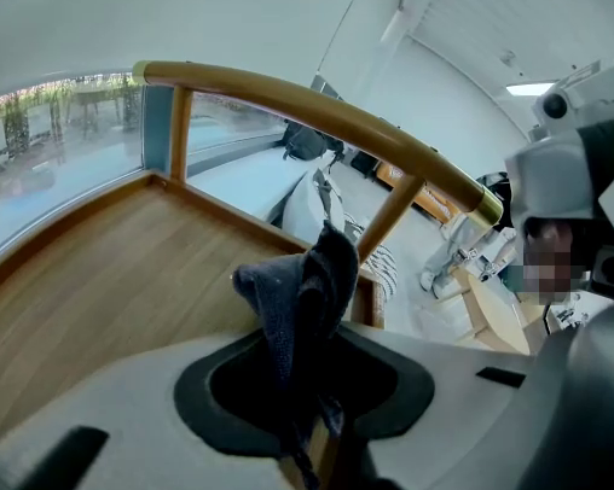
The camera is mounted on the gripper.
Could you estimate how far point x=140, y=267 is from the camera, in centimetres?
11.2 cm.
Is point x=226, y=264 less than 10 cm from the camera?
Nope.
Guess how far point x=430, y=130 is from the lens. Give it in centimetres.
245.1 cm.
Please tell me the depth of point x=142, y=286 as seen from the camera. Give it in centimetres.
10.5 cm.
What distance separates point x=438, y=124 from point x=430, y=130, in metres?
0.171 m.
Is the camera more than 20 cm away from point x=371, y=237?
Nope.
